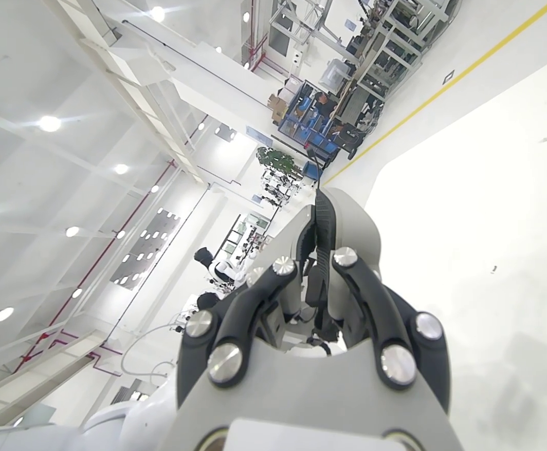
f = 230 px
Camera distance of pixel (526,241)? about 0.24 metres
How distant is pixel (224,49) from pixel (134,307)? about 6.78 metres
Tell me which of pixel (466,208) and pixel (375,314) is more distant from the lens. pixel (466,208)
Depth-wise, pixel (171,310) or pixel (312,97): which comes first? pixel (312,97)
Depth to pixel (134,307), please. about 6.80 metres
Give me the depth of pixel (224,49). about 5.38 metres
